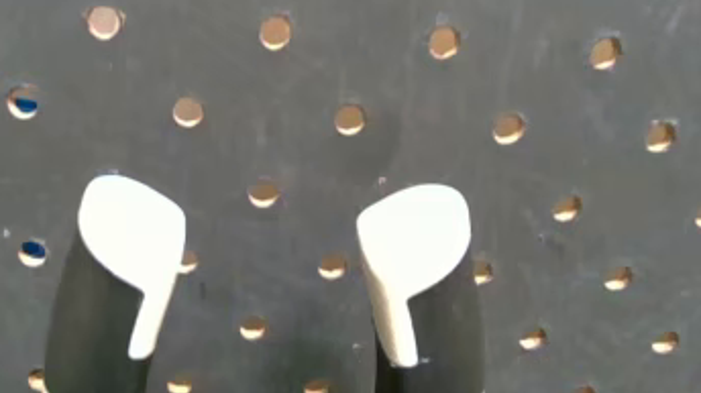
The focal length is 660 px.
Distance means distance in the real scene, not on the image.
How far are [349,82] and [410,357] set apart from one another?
1.87 inches

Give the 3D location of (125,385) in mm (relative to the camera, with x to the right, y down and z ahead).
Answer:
(-27, 23, 75)

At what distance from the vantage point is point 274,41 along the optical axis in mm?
104

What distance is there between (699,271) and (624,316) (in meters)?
0.01

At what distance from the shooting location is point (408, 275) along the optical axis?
0.08m

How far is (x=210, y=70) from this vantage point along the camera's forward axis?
0.340ft

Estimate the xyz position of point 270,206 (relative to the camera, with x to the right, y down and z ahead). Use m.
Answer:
(-0.014, 0.002, 0.113)

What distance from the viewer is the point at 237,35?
10.3 centimetres

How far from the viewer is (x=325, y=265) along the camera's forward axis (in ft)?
0.39

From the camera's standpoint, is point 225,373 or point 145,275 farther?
point 225,373

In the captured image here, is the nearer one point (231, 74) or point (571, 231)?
point (231, 74)

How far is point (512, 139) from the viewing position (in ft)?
0.39

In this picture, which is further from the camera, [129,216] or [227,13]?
[227,13]

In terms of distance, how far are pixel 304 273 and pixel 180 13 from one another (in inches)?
1.95

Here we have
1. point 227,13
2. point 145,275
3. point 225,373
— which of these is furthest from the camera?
point 225,373

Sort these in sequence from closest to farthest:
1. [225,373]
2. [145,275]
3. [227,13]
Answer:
[145,275], [227,13], [225,373]

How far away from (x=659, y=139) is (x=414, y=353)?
0.222ft

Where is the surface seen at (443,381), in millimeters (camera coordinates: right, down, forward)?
(11, 22, 81)

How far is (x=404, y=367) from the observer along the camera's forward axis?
0.08 metres

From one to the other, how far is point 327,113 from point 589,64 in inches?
1.71

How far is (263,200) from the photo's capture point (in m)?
0.11

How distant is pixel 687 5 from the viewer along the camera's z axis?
0.12 m
